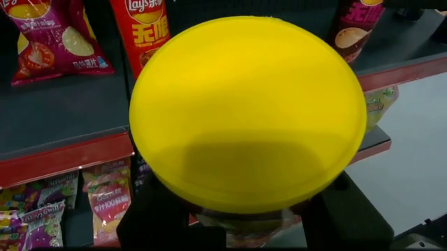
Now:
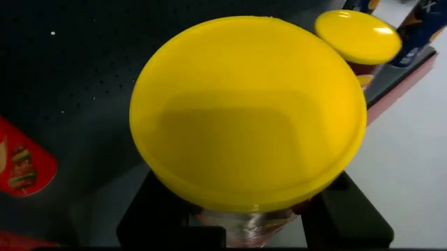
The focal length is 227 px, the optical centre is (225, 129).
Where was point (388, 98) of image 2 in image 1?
[433, 60]
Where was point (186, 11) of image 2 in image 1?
out of view
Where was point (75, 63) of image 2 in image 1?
out of view
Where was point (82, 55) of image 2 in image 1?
out of view
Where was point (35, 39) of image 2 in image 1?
out of view
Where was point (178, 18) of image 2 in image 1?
out of view
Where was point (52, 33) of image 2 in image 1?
out of view
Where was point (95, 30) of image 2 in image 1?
out of view
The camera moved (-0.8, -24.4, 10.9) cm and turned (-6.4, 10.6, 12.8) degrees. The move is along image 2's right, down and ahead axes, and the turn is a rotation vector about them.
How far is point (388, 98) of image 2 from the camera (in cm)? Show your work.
Match in image 1: (433, 60)
Lens distortion: small
Without the rotation = (433, 60) rotated by (6.4, -10.6, -12.8) degrees = (354, 5)
Parallax in y = 5 - 98 = -93 px
Pixels from centre = 5 - 129 = -124 px
Depth = (focal length * move down - pixels from centre * move ahead) / parallax = (227 * (-24.4) - (-124) * 10.9) / (-93) = (-5538.8 - (-1351.6)) / (-93) = -4187.2 / (-93) = 45.0 cm
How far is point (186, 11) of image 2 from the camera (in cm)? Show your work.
Match in image 1: out of view, so can't triangulate
Depth: about 39.1 cm
